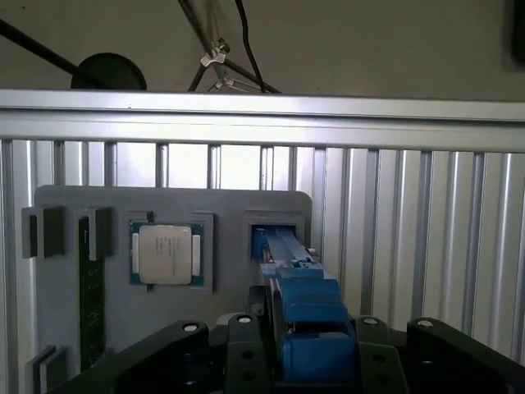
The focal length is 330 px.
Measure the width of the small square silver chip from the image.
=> Roughly 1.5 inches
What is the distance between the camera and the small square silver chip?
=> Roughly 8.9 inches
